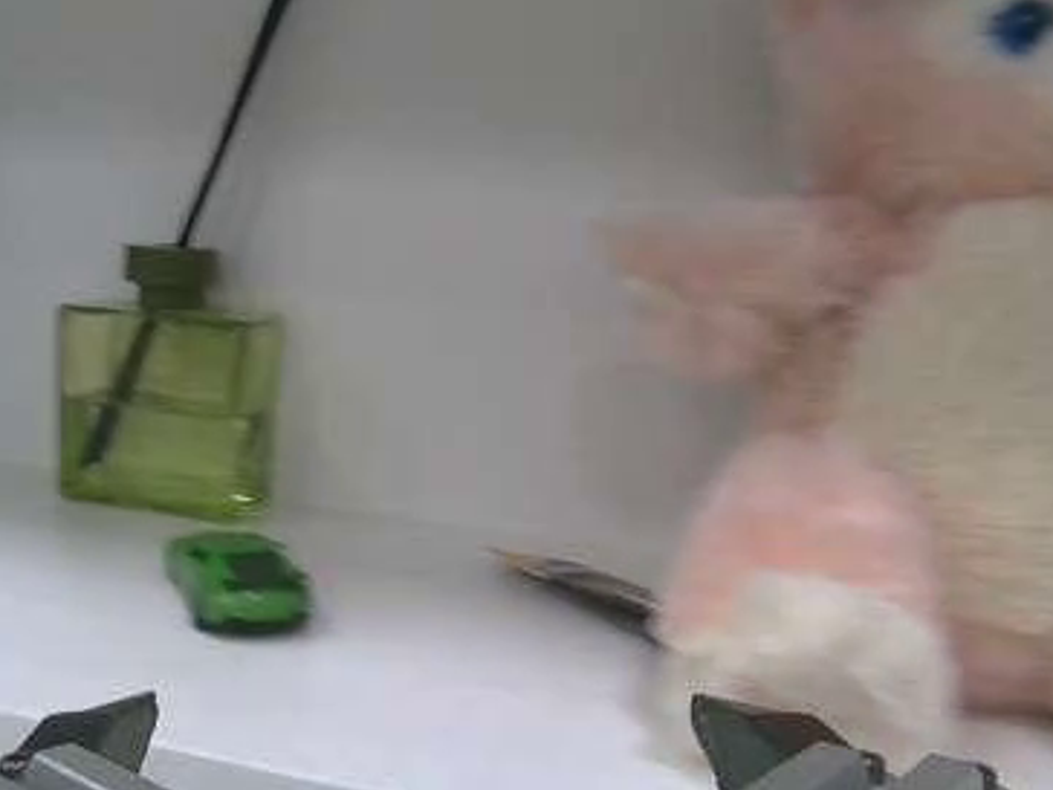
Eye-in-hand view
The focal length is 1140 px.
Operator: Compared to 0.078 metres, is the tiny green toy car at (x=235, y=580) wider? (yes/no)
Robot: no
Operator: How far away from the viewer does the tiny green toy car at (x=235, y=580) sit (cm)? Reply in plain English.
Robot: The distance from the camera to the tiny green toy car at (x=235, y=580) is 36.4 centimetres.
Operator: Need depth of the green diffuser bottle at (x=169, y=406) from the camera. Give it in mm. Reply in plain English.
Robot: Relative to the camera, the green diffuser bottle at (x=169, y=406) sits at a depth of 495 millimetres.
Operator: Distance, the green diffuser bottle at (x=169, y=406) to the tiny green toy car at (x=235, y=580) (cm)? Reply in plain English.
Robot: The distance of the green diffuser bottle at (x=169, y=406) from the tiny green toy car at (x=235, y=580) is about 15.1 centimetres.
